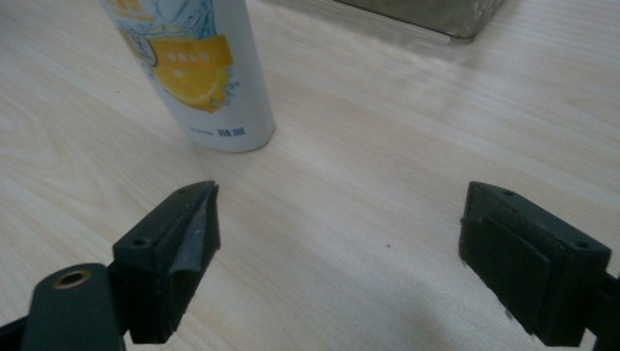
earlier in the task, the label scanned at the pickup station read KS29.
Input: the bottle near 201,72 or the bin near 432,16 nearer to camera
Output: The bottle
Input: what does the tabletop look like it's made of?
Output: it looks like light wood or a wood-grain laminate.
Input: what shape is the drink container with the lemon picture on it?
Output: it's roughly cylindrical.
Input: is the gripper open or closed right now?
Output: the gripper is open, with a wide gap between its fingers.
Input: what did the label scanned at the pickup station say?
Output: the label said KS29.
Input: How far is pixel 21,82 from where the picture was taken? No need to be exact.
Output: About 0.24m
